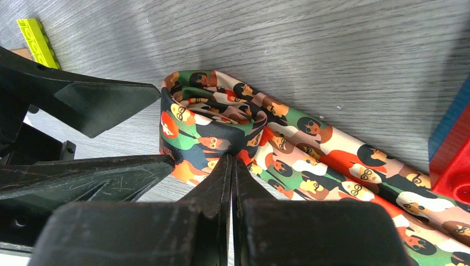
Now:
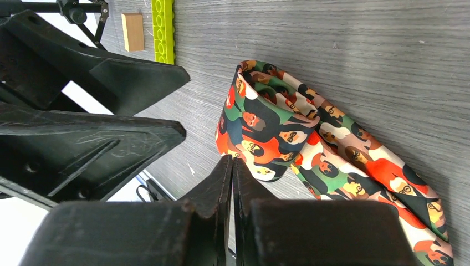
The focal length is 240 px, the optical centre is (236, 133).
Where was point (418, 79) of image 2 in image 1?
[195, 26]
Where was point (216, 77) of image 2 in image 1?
hidden
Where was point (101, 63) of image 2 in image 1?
moved
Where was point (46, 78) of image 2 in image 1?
moved
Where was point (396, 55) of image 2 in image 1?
[177, 13]
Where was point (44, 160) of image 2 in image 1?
moved
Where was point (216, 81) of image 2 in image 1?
hidden
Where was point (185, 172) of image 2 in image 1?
hidden
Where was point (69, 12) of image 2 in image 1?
out of view
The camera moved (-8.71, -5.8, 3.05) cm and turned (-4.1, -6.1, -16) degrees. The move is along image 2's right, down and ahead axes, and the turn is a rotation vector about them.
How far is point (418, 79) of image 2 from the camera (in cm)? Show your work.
In image 1: (195, 26)
Lens distortion: small
Without the rotation = (195, 26) rotated by (4.1, 6.1, 16) degrees = (254, 2)
Shift in x = 254 − 418 = -164 px
Pixels from centre = 254 − 236 = 18 px
Depth = (focal length × move right − pixels from centre × move ahead) / shift = (240 × (-8.71) − 18 × 3.05) / (-164) = (-2090.4 − 54.9) / (-164) = -2145.3 / (-164) = 13.1 cm
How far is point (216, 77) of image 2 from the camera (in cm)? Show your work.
In image 1: hidden, so can't triangulate
Estimated depth ≈ 25.5 cm
